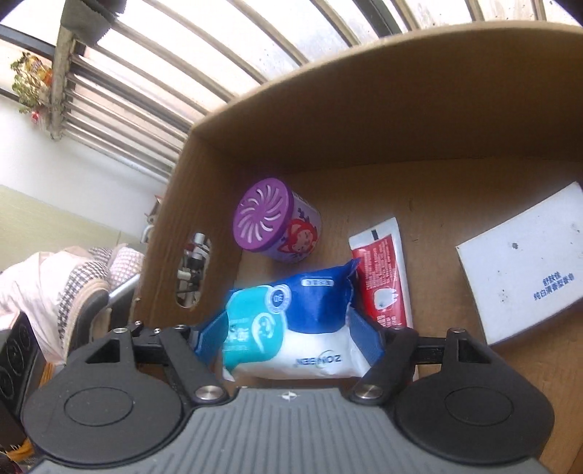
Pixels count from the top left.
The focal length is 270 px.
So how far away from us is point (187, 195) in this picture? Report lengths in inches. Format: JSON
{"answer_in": 9.8}
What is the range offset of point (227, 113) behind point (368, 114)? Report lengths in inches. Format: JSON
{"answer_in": 1.5}
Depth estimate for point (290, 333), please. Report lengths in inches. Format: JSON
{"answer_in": 6.2}
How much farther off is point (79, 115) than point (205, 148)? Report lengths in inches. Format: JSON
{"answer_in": 21.0}
